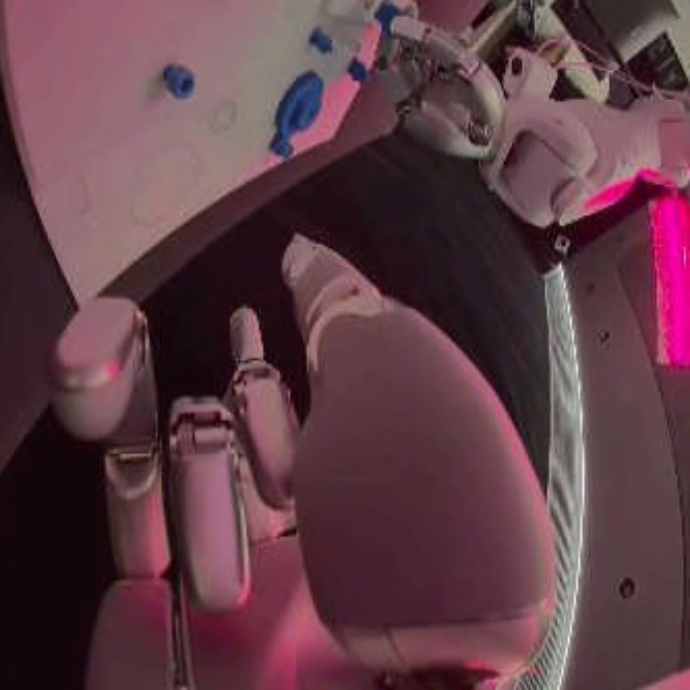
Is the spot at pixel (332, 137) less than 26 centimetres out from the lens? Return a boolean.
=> False
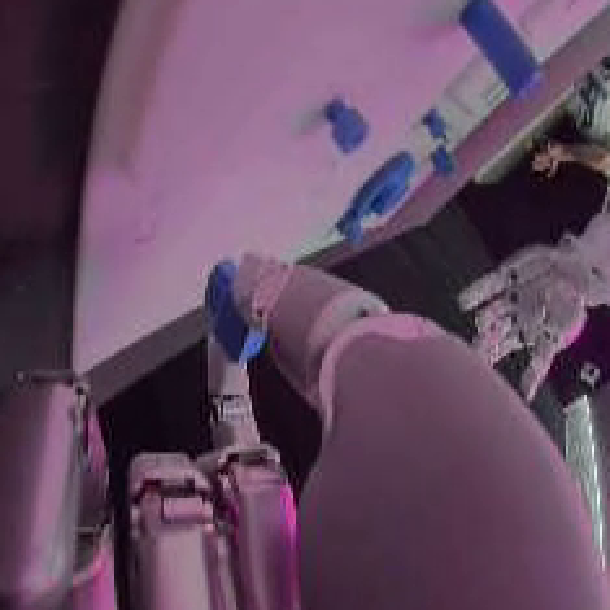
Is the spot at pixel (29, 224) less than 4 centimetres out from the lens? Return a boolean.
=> False
